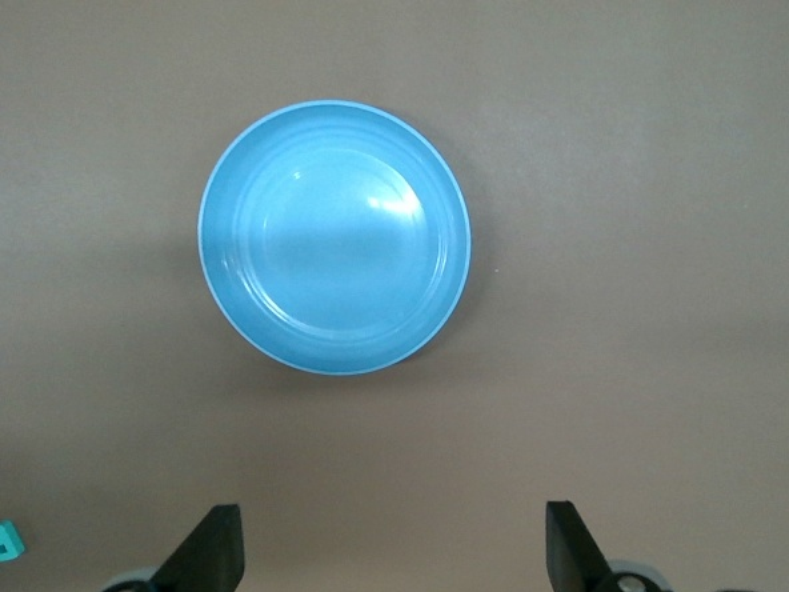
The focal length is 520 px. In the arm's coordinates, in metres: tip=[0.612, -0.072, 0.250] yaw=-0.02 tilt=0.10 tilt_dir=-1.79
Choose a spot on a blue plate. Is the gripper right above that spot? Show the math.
Blue plate: pixel (336, 232)
Going straight down, the gripper lands at: (417, 335)
Offset right in the image ≈ -0.061 m
Offset up in the image ≈ 0.077 m
Image right, in the arm's axes = (cos(yaw), sin(yaw)) = (cos(-0.02), sin(-0.02)) = (1.000, -0.020)
Image up, in the arm's axes = (-sin(yaw), cos(yaw)) = (0.020, 1.000)
Move = offset right · image right + offset up · image up = -0.061 · (1.000, -0.020) + 0.077 · (0.020, 1.000) = (-0.059, 0.078) m
Goal = tip + move = (0.612, -0.072) + (-0.059, 0.078) = (0.553, 0.006) m
Distance to move = √((-0.059)² + 0.078²) = 0.098 m
Lined up (within 0.02 m)? 0.098 ≥ 0.02, so no
